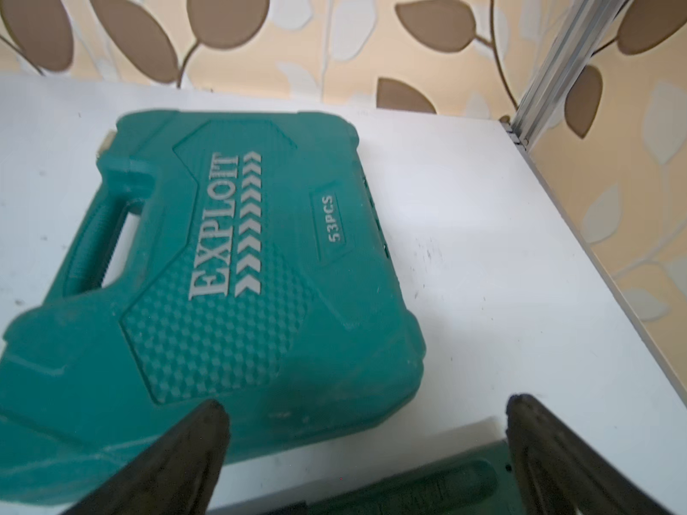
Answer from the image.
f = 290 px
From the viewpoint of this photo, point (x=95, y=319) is 143 mm away.
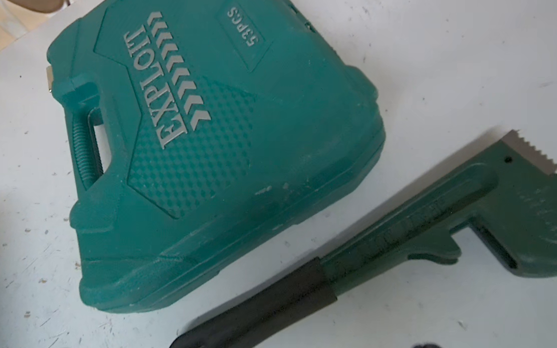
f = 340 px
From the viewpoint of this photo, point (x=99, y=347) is 215 mm away.
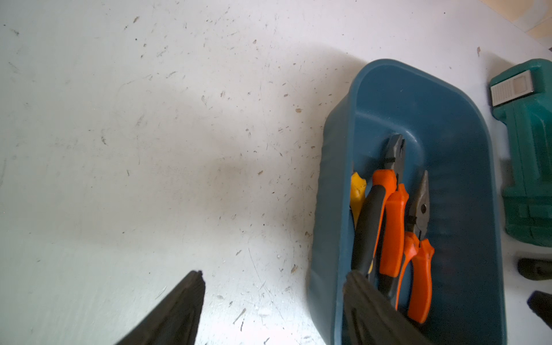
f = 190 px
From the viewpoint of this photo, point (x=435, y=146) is 231 mm away.
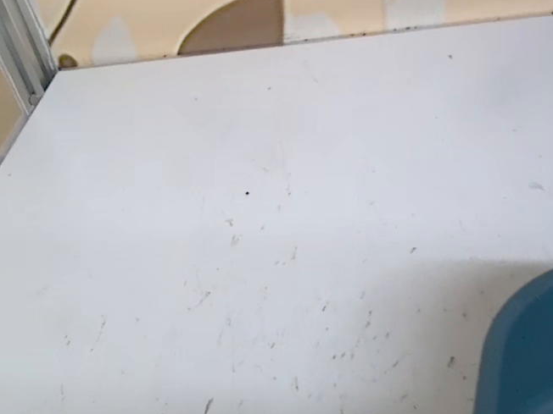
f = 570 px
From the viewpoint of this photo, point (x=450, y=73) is 408 mm away.
